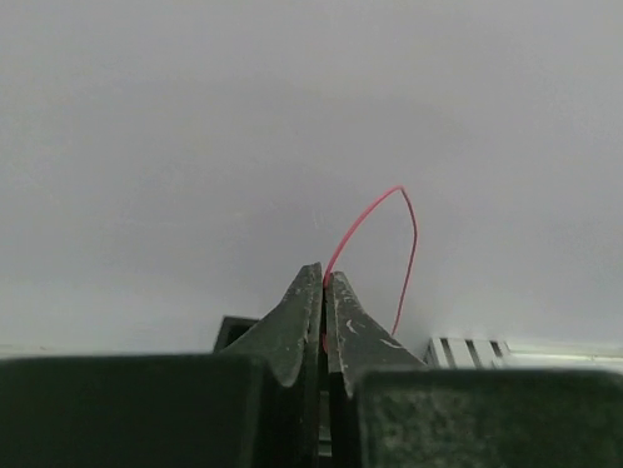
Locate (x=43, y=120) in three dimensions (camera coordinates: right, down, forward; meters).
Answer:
(-0.232, -0.098, 0.426)

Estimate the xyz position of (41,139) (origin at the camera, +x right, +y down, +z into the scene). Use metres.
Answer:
(-0.237, -0.083, 0.435)

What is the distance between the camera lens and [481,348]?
552mm

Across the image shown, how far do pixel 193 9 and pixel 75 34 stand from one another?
0.097m

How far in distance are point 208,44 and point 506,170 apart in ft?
0.943

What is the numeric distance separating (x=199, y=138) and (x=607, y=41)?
357mm

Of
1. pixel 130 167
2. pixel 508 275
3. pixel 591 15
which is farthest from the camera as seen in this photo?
pixel 508 275

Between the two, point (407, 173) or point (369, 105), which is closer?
point (369, 105)

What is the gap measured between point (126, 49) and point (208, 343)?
0.313 m

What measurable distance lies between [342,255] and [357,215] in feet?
0.156

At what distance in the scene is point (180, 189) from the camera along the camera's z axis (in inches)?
18.06

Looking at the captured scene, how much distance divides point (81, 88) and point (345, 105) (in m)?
0.222

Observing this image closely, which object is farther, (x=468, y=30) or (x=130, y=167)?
(x=130, y=167)

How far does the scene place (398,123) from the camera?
0.425 meters

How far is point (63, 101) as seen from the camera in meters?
0.418

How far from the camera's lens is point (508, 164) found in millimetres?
444

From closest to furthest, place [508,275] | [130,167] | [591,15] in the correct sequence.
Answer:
[591,15] < [130,167] < [508,275]

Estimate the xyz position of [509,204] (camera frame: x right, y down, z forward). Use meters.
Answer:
(0.194, -0.029, 0.466)

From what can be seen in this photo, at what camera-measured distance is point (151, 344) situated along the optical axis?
0.546m

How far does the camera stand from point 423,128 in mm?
427

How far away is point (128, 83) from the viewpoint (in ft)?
1.343

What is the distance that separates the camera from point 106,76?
0.406 m

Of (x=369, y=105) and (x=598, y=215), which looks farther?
(x=598, y=215)
